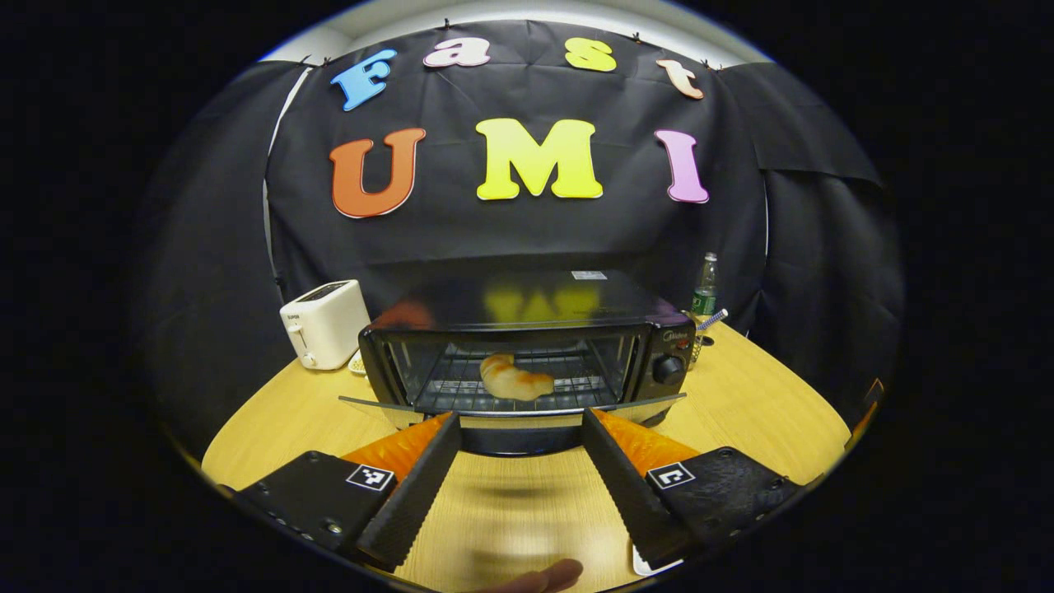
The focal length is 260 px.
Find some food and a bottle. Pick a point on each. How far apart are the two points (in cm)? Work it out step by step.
Food: pixel (510, 384), depth ≈ 27.9 cm
Bottle: pixel (704, 299), depth ≈ 47.9 cm
Offset in the image plane ≈ 42.5 cm
Depth offset = 47.9 - 27.9 = 20.0 cm
Total distance = sqrt(offset in the image plane^2 + depth offset^2) = sqrt(42.5^2 + 20.0^2) = 47.0 cm
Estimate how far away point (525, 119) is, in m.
0.553
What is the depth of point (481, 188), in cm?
60.2
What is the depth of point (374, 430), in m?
0.287
